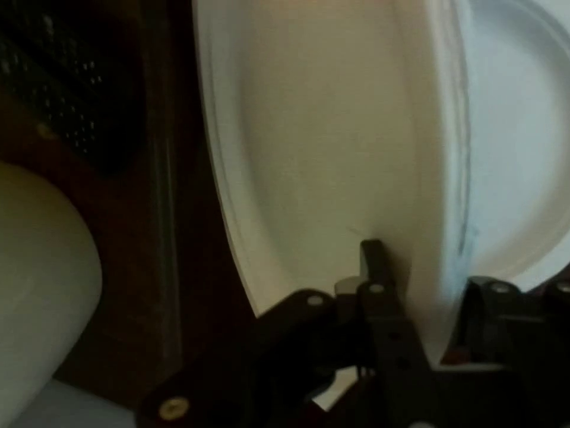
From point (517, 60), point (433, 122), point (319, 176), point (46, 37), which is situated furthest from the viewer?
point (46, 37)

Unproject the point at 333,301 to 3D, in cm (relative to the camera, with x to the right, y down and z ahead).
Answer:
(1.4, 2.4, 11.9)

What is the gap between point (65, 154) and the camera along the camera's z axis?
1.075 ft

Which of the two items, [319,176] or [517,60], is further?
[517,60]

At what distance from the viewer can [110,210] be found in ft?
1.065

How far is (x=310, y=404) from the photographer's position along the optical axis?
11.7cm

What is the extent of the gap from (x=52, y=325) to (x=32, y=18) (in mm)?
189

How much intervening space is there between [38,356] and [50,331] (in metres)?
0.017

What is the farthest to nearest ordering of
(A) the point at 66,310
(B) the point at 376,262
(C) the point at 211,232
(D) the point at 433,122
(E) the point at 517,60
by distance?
(C) the point at 211,232
(A) the point at 66,310
(E) the point at 517,60
(B) the point at 376,262
(D) the point at 433,122

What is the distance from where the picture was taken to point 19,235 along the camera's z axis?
0.935 feet

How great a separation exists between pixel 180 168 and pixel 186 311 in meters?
0.114

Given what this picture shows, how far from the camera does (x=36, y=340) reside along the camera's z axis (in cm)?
28.8

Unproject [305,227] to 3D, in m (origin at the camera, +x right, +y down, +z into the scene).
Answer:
(0.010, 0.007, 0.213)

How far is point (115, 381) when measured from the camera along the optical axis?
1.271 ft

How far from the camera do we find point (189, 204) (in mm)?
322

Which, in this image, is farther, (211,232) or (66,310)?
(211,232)

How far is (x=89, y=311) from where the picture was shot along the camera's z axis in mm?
345

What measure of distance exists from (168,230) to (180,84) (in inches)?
3.89

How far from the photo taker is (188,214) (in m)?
0.324

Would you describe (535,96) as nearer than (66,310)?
Yes

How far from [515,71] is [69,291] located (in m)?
0.310

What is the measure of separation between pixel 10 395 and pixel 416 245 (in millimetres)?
275

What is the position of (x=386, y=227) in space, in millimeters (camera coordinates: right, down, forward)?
(38, 5, 160)
